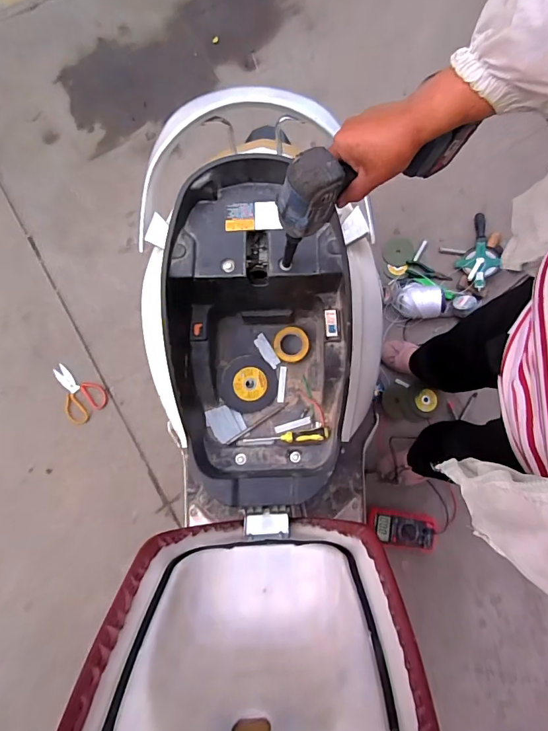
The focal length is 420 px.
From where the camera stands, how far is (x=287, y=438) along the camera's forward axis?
80.4 centimetres

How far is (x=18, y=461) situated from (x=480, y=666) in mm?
1393

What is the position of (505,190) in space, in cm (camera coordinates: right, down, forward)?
(75.3, -57.2, 124.5)

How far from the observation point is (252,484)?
730 mm

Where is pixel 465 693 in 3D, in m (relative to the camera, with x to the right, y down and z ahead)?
(0.489, 0.811, 1.126)

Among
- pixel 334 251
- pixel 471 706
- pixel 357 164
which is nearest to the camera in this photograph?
pixel 357 164

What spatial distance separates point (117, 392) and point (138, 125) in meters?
0.956

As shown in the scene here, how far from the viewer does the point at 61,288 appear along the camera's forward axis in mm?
1425

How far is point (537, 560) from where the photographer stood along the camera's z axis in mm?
287

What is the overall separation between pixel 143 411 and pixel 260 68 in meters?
1.284

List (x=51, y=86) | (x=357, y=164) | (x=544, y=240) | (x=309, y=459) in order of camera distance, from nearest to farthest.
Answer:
1. (x=544, y=240)
2. (x=357, y=164)
3. (x=309, y=459)
4. (x=51, y=86)

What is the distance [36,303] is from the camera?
142.8 cm

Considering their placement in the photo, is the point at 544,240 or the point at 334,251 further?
the point at 334,251

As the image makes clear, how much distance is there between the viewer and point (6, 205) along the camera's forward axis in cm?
144.1

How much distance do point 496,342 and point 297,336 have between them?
0.442 m

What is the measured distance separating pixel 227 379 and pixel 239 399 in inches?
1.77

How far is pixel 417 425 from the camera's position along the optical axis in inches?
48.84

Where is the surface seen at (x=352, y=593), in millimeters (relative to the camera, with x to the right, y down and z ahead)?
(106, 293, 584)

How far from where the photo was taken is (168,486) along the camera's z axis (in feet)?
4.211

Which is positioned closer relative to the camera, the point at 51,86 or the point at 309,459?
the point at 309,459

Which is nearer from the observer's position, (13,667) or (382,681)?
(382,681)

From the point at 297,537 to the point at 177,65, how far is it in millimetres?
1662

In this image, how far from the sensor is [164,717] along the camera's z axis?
48.5cm
